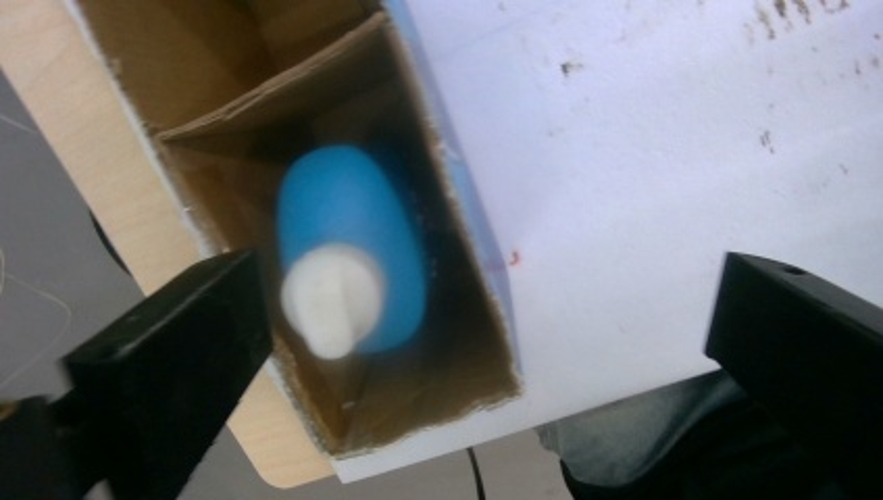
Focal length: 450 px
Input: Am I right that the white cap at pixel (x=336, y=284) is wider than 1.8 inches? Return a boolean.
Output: False
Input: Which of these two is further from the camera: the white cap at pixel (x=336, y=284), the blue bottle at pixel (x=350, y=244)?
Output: The blue bottle, by depth.
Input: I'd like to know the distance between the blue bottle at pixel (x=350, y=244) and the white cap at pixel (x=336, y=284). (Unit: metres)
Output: About 0.024 metres.
